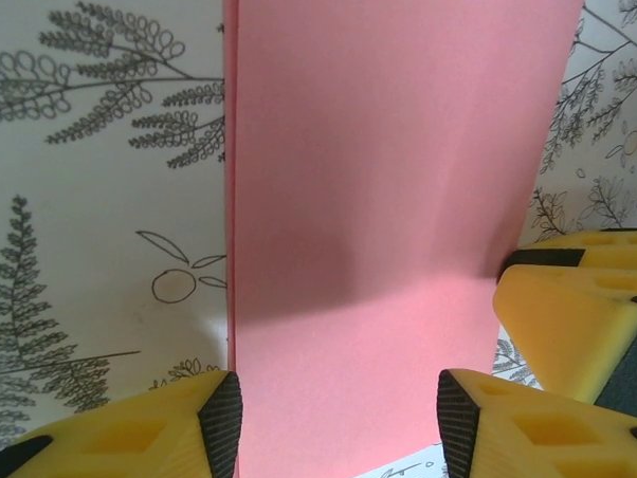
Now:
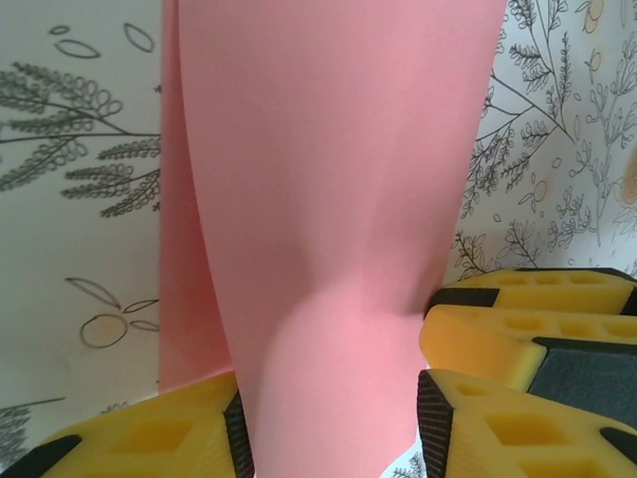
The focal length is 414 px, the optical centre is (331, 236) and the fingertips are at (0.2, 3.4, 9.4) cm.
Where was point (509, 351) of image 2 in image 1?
[603, 311]
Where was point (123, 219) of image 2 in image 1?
[189, 170]
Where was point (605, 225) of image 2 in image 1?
out of view
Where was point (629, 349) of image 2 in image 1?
out of view
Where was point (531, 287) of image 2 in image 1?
[623, 247]
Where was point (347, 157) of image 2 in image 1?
[419, 102]
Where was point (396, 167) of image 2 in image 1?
[471, 114]
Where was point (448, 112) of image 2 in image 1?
[530, 50]
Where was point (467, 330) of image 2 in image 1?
[551, 290]
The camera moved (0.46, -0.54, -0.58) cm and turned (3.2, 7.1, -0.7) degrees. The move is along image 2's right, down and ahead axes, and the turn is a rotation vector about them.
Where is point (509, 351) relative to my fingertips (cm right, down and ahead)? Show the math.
Same point in image 1: (603, 311)
Lens distortion: small
With the camera's turn undone = (603, 311) rotated by (-3.2, -7.1, 0.7) degrees = (536, 332)
Shift in x = 536 - 509 = 27 px
Pixels from centre = 536 - 331 = 205 px
Depth = (focal length × move right - pixels from centre × move ahead) / shift = (414 × 0.46 - 205 × (-0.58)) / 27 = (190.44 - (-118.9)) / 27 = 309.34 / 27 = 11.5 cm
Right of the camera = (x - centre x) × depth / focal length = (509 - 331) × 11.5 / 414 = 4.9 cm
Down from the camera = (y - centre y) × depth / focal length = (351 - 236) × 11.5 / 414 = 3.2 cm
From the fingertips = (right, down, depth) - fingertips = (4.9, 3.2, 11.5) - (0.2, 3.4, 9.4) = (4.7, -0.2, 2.1) cm
Between the fingers? no
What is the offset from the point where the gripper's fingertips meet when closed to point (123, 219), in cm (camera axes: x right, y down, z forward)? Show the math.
Same point in image 1: (189, 170)
Lens distortion: small
With the camera's turn undone = (189, 170) rotated by (-3.2, -7.1, 0.7) degrees = (131, 189)
Shift in y = 189 - 219 = -30 px
Pixels from centre = 189 - 236 = -47 px
Depth = (focal length × move down - pixels from centre × move ahead) / shift = (414 × (-0.54) - (-47) × (-0.58)) / (-30) = (-223.56 - 27.26) / (-30) = -250.82 / (-30) = 8.4 cm
Right of the camera = (x - centre x) × depth / focal length = (123 - 331) × 8.4 / 414 = -4.2 cm
Down from the camera = (y - centre y) × depth / focal length = (219 - 236) × 8.4 / 414 = -0.3 cm
From the fingertips = (right, down, depth) - fingertips = (-4.2, -0.3, 8.4) - (0.2, 3.4, 9.4) = (-4.4, -3.7, -1.0) cm
Between the fingers? no
